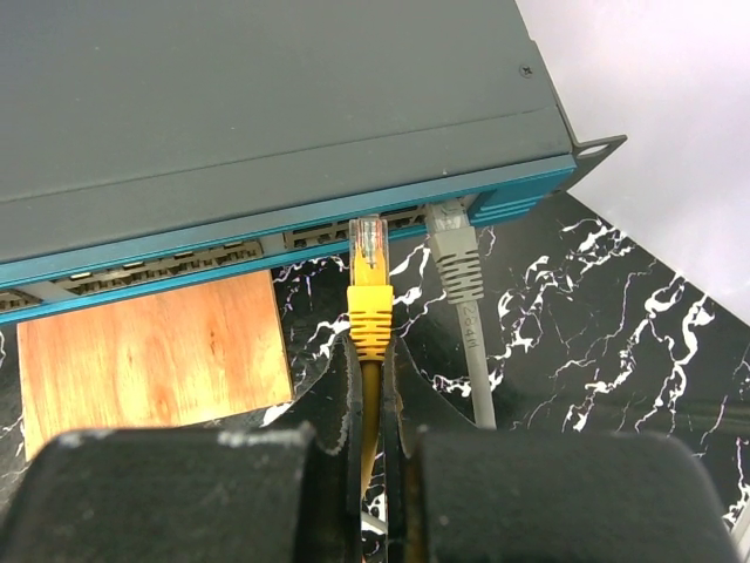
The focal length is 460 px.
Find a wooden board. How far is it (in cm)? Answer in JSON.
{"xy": [152, 352], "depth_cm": 39.7}
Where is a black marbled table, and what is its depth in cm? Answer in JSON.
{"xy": [563, 317], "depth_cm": 43.7}
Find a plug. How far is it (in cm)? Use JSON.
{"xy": [369, 249], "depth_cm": 13.7}
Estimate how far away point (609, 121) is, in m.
0.365
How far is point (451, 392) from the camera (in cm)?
41.7
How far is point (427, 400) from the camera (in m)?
0.092
